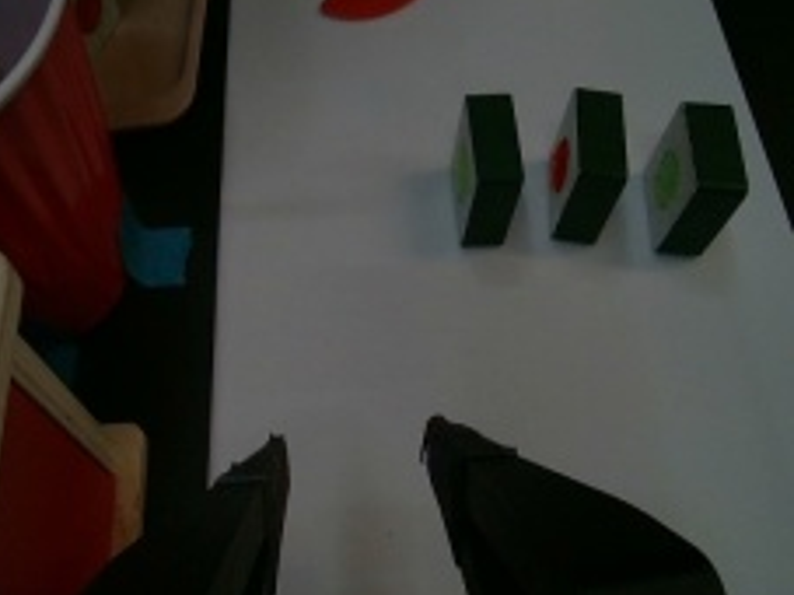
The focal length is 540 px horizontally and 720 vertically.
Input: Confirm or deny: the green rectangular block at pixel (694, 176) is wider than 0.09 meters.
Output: No.
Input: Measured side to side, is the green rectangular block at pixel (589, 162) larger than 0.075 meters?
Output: No.
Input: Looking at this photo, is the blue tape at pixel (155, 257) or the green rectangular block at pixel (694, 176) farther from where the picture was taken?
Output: The blue tape.
